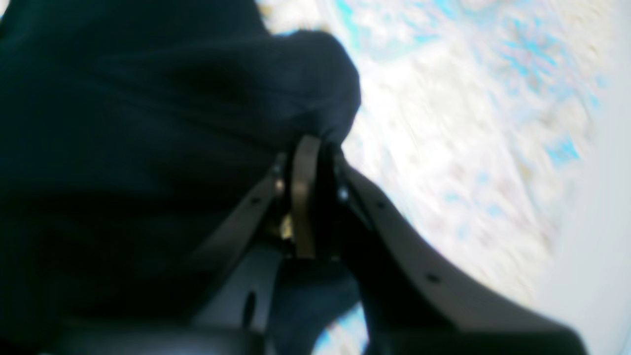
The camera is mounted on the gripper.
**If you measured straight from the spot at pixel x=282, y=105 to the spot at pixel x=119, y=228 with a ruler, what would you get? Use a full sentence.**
The segment joining the spot at pixel x=282, y=105 and the spot at pixel x=119, y=228 has a length of 13.6 centimeters.

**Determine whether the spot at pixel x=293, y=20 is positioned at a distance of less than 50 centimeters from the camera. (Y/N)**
Y.

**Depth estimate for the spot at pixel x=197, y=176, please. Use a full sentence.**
The z-distance from the camera to the spot at pixel x=197, y=176 is 18.1 centimeters.

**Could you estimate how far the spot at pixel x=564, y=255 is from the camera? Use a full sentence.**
In camera coordinates, the spot at pixel x=564, y=255 has a depth of 24.2 centimeters.

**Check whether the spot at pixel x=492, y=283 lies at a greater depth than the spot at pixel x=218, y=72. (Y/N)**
Y.

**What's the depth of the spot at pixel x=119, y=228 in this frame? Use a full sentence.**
Along the camera's viewing axis, the spot at pixel x=119, y=228 is 17.8 centimeters out.

